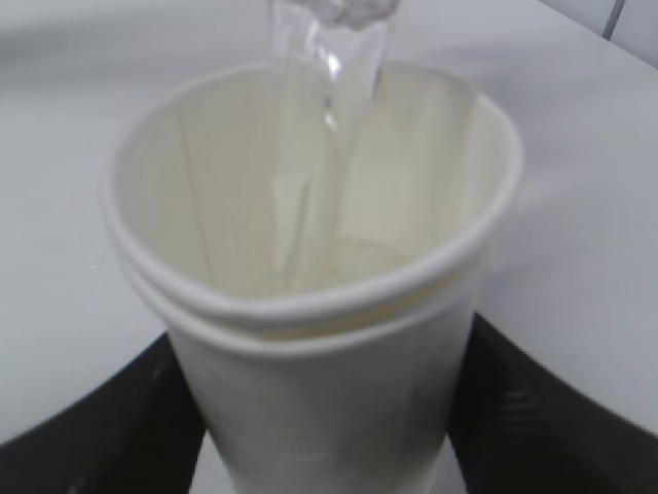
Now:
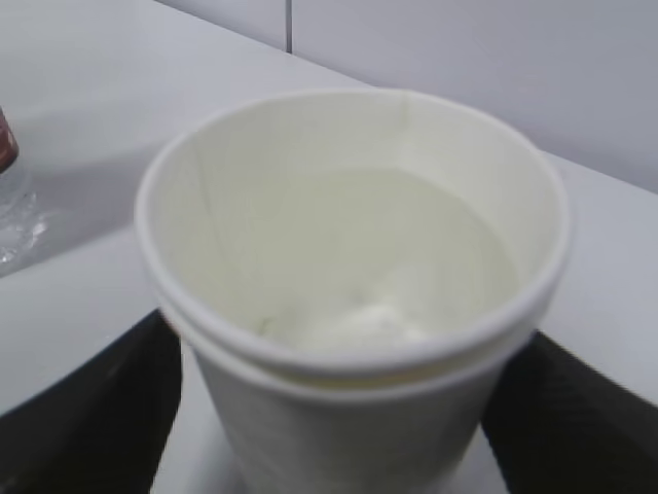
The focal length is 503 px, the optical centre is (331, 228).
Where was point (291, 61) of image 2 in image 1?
[611, 52]
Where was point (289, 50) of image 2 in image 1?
[607, 37]
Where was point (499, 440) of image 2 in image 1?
on the gripper
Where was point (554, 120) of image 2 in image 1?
out of view
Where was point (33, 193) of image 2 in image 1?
hidden
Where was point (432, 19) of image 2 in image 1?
out of view
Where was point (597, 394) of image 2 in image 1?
on the gripper
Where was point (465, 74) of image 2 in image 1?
out of view
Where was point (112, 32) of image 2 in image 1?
out of view
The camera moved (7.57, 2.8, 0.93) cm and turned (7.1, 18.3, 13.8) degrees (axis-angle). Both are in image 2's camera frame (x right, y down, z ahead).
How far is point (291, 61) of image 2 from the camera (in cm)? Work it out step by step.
In image 1: (611, 52)
Lens distortion: small
Corrected for the turn = (611, 52) rotated by (-7.1, -18.3, -13.8) degrees = (387, 98)
Disparity in x = 387 - 291 = 96 px
Pixels from centre = 387 - 331 = 56 px
Depth = (focal length * move right - pixels from centre * move ahead) / disparity = (503 * 7.57 - 56 * 0.93) / 96 = (3807.71 - 52.08) / 96 = 3755.63 / 96 = 39.1 cm
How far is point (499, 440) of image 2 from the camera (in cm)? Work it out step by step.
In image 1: it moves with the camera, so can't triangulate
Depth ≈ 10.6 cm
